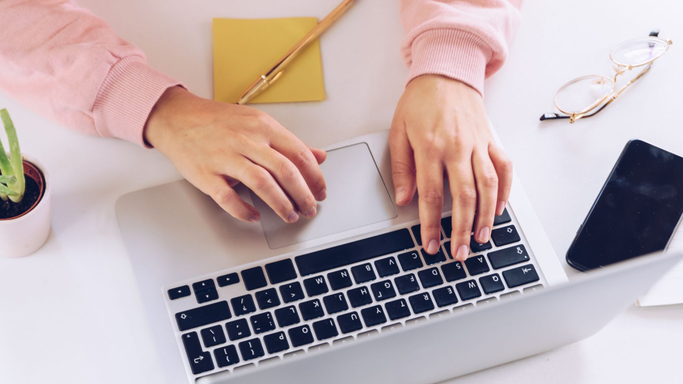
- What is the direct line distance between the laptop keyboard near (x=340, y=294) and the white ceramic pot near (x=18, y=227), in centimeters? Round it.
- 23 centimeters
- What is the direct line distance between the gold ballpoint pen near (x=294, y=51) and the yellow sticky note near (x=260, y=55), in centimeters? Round it.
- 3 centimeters
- What is the direct line distance between the black keyboard key near (x=354, y=251) and the eyeglasses near (x=606, y=86), in centimeters? Round it.
- 28 centimeters
